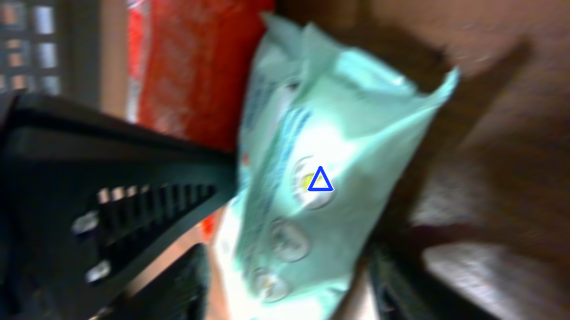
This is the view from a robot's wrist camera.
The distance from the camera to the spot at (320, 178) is seventy-five millimetres.
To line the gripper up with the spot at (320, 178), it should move ten millimetres to the right and thirty-five millimetres up.
